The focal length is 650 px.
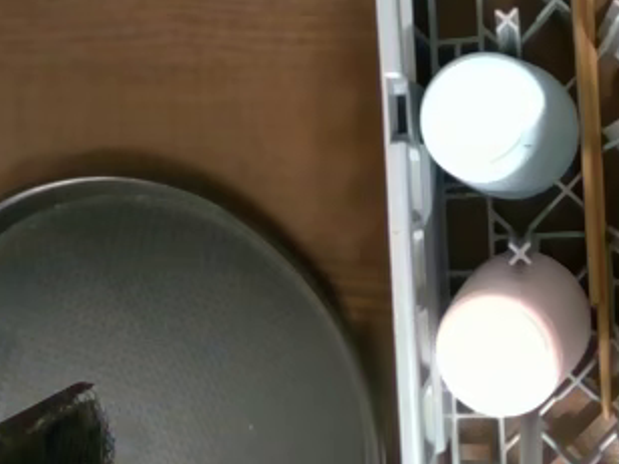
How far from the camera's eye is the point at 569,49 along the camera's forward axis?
349mm

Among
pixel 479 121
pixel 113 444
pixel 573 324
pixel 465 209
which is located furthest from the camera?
pixel 113 444

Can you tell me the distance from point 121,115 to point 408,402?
0.278 meters

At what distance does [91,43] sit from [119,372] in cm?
22.2

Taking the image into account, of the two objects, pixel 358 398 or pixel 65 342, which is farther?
pixel 65 342

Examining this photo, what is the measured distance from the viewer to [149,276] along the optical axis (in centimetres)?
45.5

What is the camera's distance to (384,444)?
409mm

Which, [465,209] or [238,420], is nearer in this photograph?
[465,209]

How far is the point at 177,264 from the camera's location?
448mm

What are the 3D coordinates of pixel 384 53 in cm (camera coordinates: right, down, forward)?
(3.5, -8.2, 29.4)

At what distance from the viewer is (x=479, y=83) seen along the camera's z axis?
0.907ft

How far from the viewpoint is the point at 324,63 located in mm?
410

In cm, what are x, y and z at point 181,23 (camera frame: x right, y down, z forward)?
(-8.2, -13.8, 44.0)

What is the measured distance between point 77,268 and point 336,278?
0.589 feet

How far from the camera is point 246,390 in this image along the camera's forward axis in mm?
440

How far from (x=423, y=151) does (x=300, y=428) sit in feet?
0.674

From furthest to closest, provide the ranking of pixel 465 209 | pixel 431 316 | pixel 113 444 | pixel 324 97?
pixel 113 444 → pixel 324 97 → pixel 465 209 → pixel 431 316

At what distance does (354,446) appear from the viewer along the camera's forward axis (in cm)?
41.8

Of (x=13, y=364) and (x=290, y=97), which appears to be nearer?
(x=290, y=97)

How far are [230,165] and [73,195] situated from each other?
109 mm

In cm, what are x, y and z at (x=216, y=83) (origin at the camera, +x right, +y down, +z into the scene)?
(-5.9, -9.7, 43.4)

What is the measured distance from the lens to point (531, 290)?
11.44 inches

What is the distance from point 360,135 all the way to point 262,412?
0.188 meters
